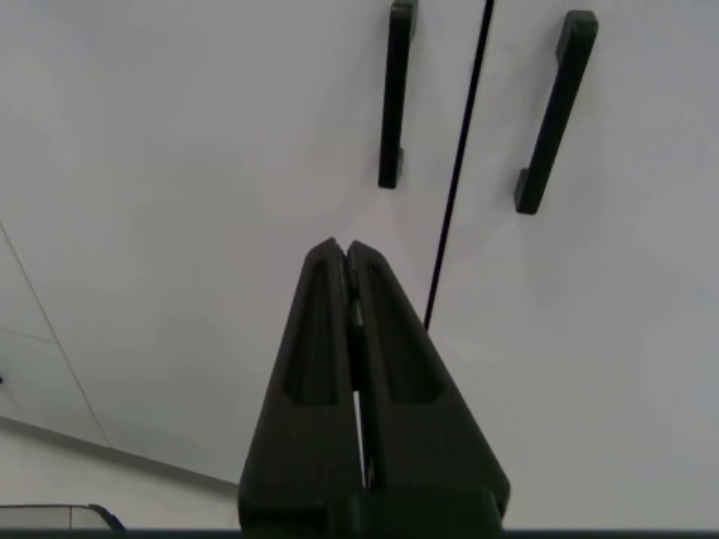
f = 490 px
Prompt: Along the viewing direction, how far away is point (534, 367) in cm?
Response: 34.4 cm.

Prompt: How far is the cupboard doors near (134, 180) from me, looking through this camera in cm?
Response: 34.1 cm.

Prompt: I want to know how far point (477, 102) is from the camera. I need it in cm.
Response: 24.1 cm.

Prompt: Depth to point (6, 193), please. I need it in cm.
Response: 37.4 cm.

Prompt: How much distance separates the camera from point (213, 192) in cm?
Response: 33.3 cm.

